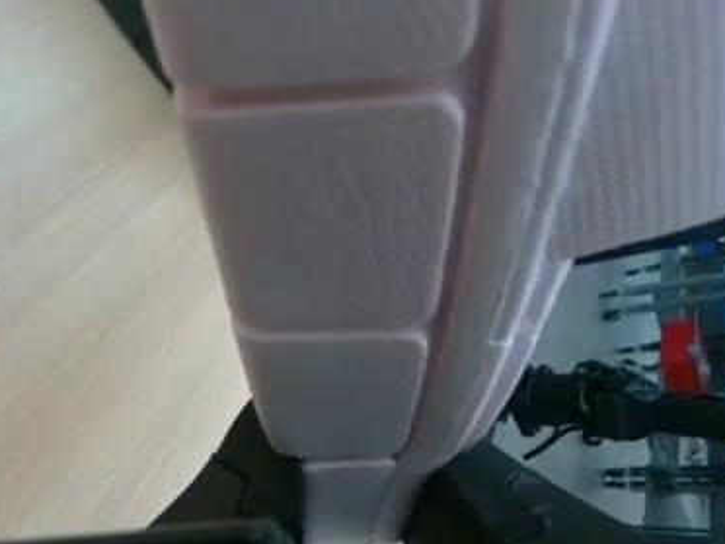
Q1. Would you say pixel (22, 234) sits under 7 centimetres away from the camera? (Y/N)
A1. N

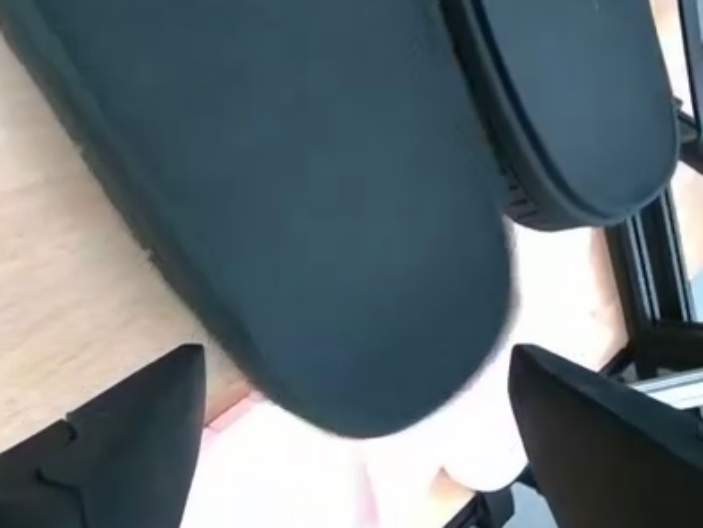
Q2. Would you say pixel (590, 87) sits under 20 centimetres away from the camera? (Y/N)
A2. Y

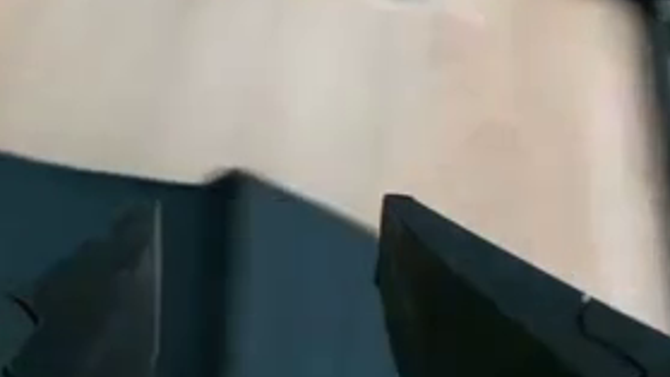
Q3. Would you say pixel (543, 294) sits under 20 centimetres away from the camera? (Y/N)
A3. Y

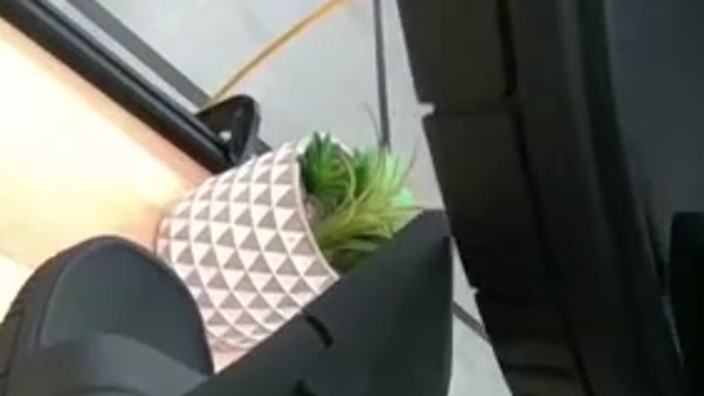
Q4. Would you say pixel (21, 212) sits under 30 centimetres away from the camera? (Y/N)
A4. N

